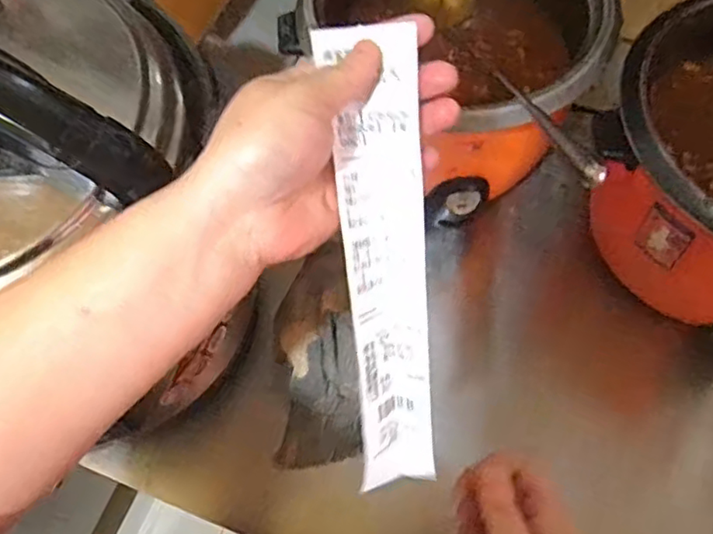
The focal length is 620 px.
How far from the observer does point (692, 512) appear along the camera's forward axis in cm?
60.5

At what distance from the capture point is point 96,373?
0.27 metres

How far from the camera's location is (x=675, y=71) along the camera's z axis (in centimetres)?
61.2

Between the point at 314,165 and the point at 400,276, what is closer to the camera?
the point at 314,165

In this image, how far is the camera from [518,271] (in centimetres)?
70.6

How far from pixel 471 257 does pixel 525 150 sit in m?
0.14

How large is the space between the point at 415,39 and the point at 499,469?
9.56 inches

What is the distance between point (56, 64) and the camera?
1.270 feet

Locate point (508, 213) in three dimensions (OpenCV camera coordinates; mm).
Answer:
(177, -63, 717)

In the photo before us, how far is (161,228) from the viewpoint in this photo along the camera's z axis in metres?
0.27

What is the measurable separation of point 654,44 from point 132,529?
4.065ft

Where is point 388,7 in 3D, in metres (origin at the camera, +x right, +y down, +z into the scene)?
(0.036, -0.287, 0.680)

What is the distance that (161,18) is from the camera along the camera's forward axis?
1.577 ft

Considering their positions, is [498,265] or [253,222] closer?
[253,222]

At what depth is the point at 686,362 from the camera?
66.4cm

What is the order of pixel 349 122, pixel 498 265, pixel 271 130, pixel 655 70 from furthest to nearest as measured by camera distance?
1. pixel 498 265
2. pixel 655 70
3. pixel 349 122
4. pixel 271 130

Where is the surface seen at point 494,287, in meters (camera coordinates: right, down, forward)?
(0.157, 0.023, 0.701)

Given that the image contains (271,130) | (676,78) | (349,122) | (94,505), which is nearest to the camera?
(271,130)

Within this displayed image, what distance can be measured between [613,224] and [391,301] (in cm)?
36.1

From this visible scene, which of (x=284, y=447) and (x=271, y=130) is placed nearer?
(x=271, y=130)

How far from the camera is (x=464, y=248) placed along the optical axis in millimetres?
708

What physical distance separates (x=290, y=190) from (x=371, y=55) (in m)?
0.08

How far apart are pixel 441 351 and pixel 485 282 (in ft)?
0.30
